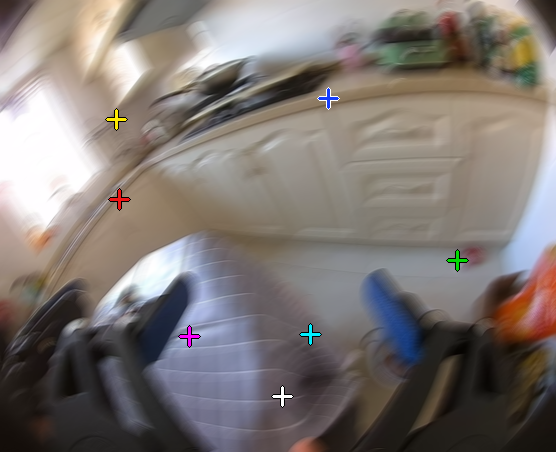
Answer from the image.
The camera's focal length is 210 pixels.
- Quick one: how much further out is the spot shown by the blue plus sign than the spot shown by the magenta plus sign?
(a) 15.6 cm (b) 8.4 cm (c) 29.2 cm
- c
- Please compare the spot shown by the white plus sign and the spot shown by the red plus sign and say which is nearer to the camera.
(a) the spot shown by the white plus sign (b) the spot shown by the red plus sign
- a
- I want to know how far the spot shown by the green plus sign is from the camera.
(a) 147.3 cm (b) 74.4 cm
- b
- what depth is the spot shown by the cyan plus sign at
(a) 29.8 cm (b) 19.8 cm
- a
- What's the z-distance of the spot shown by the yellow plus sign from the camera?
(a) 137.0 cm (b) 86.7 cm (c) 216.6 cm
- a
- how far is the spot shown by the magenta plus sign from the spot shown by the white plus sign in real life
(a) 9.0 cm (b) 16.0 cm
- b
